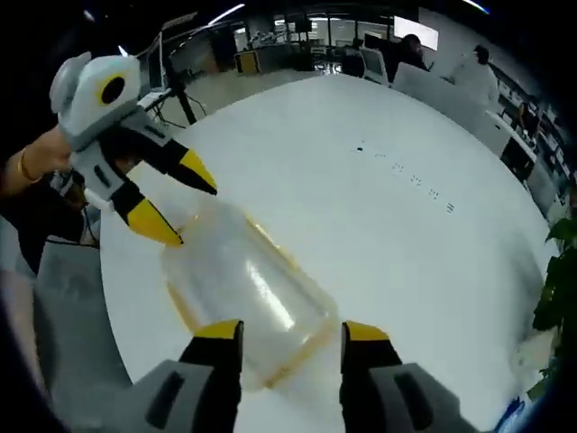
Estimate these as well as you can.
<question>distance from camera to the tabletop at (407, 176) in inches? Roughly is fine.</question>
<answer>~12 inches.</answer>
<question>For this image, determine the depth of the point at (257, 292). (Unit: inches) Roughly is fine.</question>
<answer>~9 inches.</answer>
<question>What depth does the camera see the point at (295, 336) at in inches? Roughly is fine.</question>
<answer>~7 inches.</answer>
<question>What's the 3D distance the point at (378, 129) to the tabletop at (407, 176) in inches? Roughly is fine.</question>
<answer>~7 inches.</answer>
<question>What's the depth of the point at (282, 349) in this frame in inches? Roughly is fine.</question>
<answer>~7 inches.</answer>
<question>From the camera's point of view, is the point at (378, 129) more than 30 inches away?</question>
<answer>No.</answer>
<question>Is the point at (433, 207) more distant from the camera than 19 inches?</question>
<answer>No.</answer>
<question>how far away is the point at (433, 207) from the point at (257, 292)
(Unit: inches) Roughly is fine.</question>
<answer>~12 inches.</answer>
